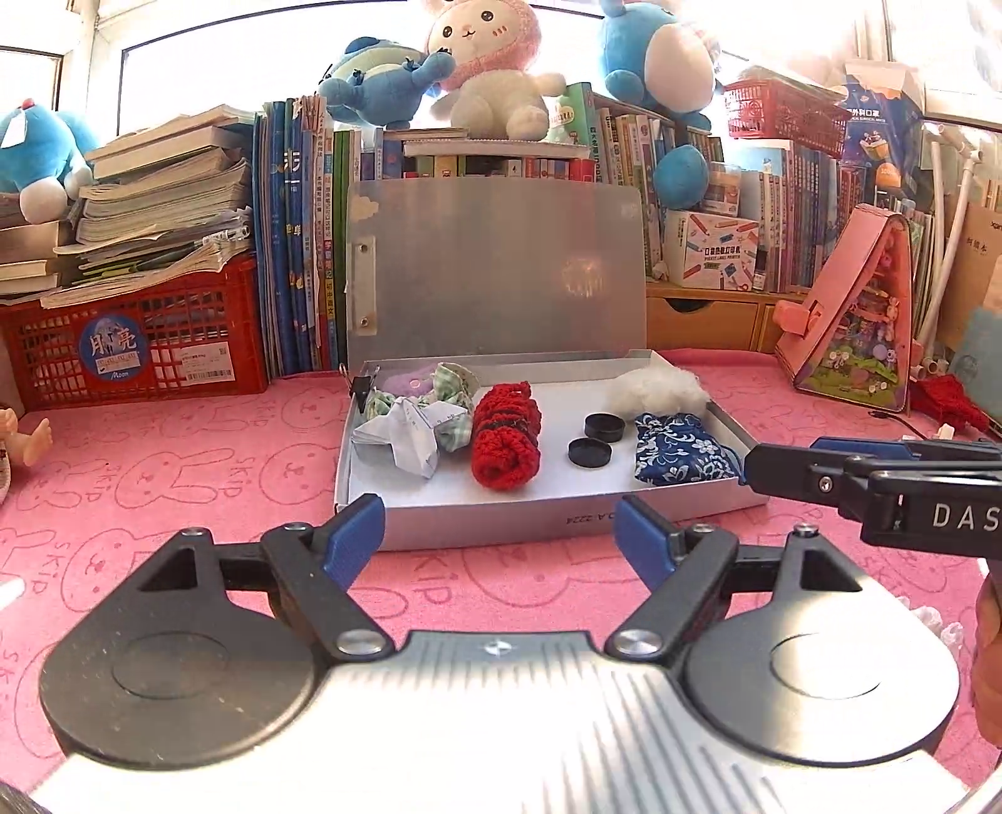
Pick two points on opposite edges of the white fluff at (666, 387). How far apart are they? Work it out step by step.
Real size ≈ 8.3 cm
Endpoints: (605, 392), (700, 385)
Size in the image = sqrt((700 - 605)^2 + (392 - 385)^2) = 95 px
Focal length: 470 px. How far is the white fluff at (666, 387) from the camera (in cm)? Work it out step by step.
Distance from the camera = focal length * real size / size in the image = 470 * 8.3 / 95 = 41.1 cm
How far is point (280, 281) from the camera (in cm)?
42.6
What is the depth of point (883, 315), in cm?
42.5
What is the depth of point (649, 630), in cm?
6.2
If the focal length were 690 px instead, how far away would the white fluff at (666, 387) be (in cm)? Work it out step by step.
Distance from the camera = focal length * real size / size in the image = 690 * 8.3 / 95 = 60.3 cm
